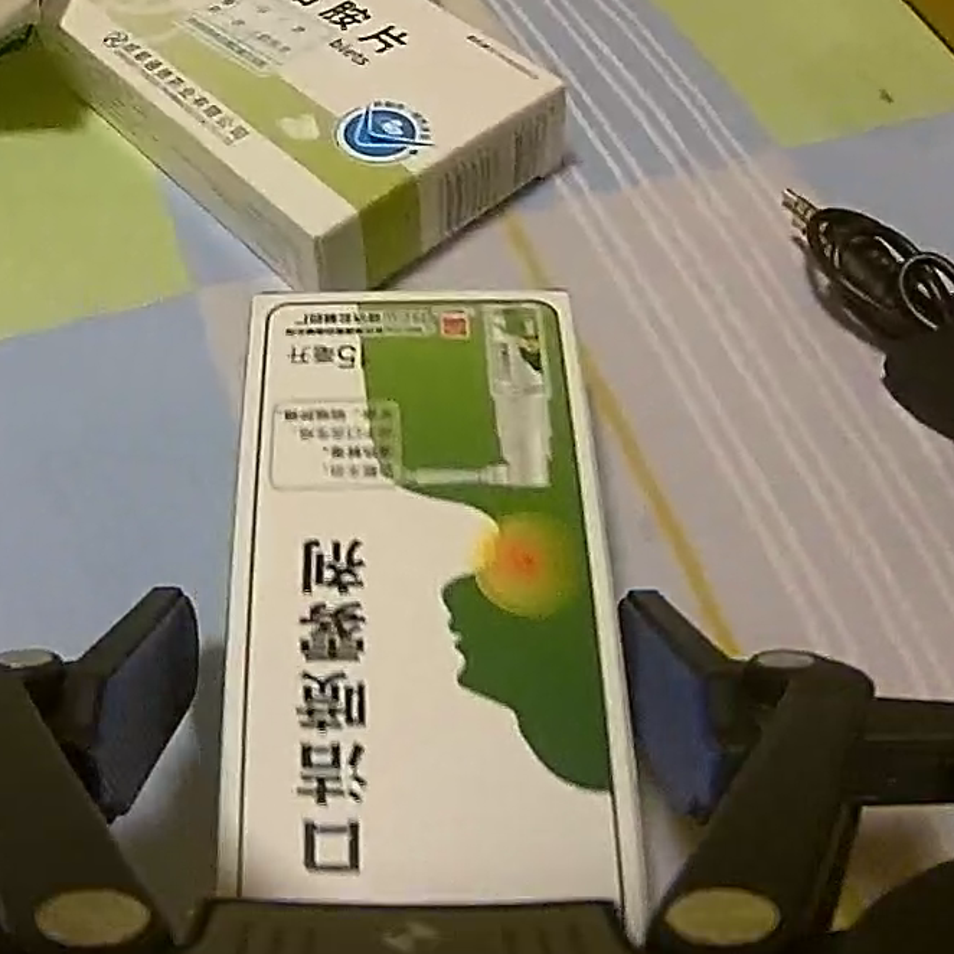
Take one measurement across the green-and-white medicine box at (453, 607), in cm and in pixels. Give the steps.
Physical span ≈ 5.3 cm
Edge pixels: (232, 607), (614, 607)
Apparent span = 614 - 232 = 382 px
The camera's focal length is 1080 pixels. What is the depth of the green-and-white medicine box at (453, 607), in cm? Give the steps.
Distance = focal length × physical span / apparent span = 1080 × 5.3 / 382 = 15.0 cm
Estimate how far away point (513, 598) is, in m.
0.15
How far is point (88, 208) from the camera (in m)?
0.24
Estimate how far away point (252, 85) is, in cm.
23.1
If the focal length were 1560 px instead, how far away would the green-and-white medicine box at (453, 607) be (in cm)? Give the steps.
Distance = focal length × physical span / apparent span = 1560 × 5.3 / 382 = 21.6 cm
